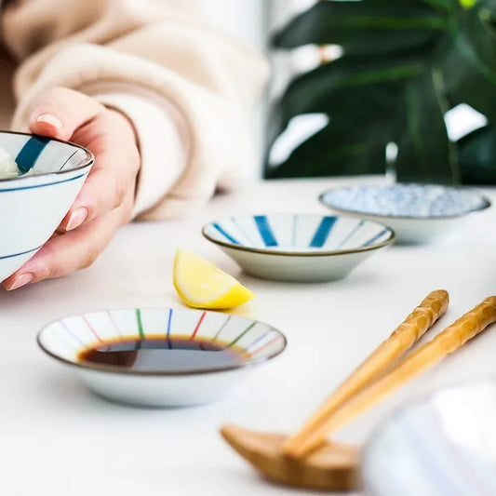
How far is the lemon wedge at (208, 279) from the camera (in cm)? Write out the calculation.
Endpoints: (177, 250), (251, 300)
Real size ≈ 4.2 cm
Apparent size = √((251 − 177)² + (300 − 250)²) = 89 px
Focal length ≈ 1290 px
Depth = focal length × real size / apparent size = 1290 × 4.2 / 89 = 60.9 cm
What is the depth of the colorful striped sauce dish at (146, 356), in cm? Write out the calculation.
Endpoints: (36, 344), (286, 344)
Real size ≈ 9.9 cm
Apparent size = 286 − 36 = 250 px
Depth = focal length × real size / apparent size = 1290 × 9.9 / 250 = 51.1 cm
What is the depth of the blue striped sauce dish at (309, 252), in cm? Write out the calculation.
Endpoints: (201, 233), (394, 239)
Real size ≈ 10.1 cm
Apparent size = √((394 − 201)² + (239 − 233)²) = 193 px
Depth = focal length × real size / apparent size = 1290 × 10.1 / 193 = 67.5 cm
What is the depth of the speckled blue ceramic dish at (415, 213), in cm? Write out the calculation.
Endpoints: (318, 199), (490, 206)
Real size ≈ 10.6 cm
Apparent size = √((490 − 318)² + (206 − 199)²) = 172 px
Depth = focal length × real size / apparent size = 1290 × 10.6 / 172 = 79.5 cm
